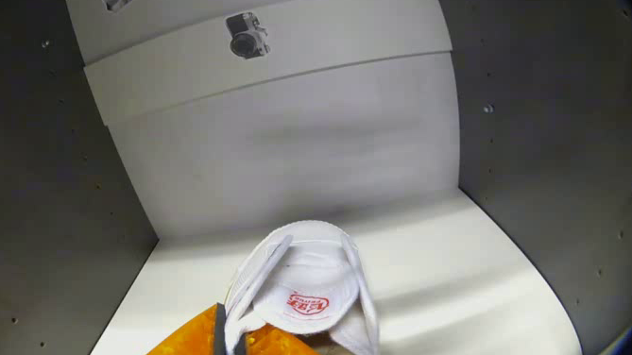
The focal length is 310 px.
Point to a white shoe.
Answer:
(314,291)

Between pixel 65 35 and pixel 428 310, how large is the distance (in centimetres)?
37.6

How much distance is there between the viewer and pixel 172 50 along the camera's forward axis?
0.212 m

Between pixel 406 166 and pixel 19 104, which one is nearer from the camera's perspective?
pixel 19 104

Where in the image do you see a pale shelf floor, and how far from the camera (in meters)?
(449,318), 0.161 meters

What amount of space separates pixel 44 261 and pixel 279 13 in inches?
10.77

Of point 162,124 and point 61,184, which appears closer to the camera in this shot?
point 61,184

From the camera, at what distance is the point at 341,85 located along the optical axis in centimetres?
24.2

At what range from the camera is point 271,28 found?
0.216 metres

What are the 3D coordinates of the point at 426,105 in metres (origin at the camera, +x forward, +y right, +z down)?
(0.257, 0.101, -0.071)

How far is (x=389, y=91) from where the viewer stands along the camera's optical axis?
248mm

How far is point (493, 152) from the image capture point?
0.221m

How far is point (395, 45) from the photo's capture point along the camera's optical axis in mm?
232

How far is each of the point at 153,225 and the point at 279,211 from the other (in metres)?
0.134

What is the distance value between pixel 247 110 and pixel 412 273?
0.630 ft

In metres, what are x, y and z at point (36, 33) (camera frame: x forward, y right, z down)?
(0.143, -0.208, -0.138)

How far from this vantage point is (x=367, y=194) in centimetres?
29.1

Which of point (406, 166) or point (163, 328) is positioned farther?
point (406, 166)

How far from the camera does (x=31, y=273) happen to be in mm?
125
